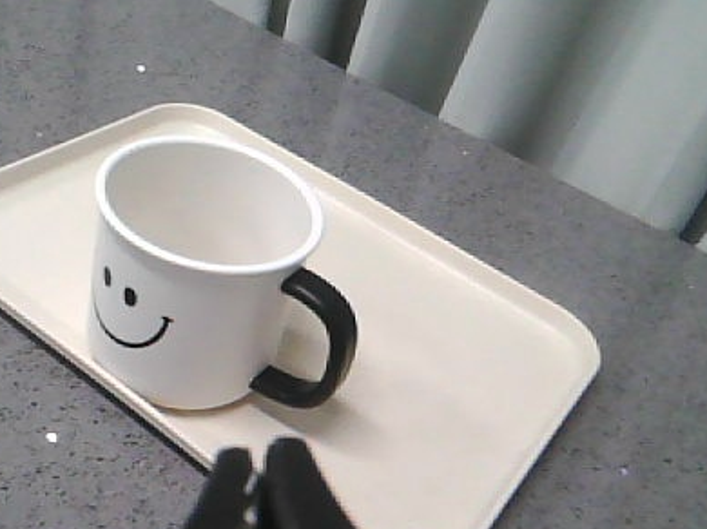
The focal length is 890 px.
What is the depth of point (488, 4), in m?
0.613
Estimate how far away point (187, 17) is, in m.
0.704
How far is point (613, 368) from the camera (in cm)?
47.3
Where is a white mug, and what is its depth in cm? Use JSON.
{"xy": [209, 225], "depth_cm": 41.5}
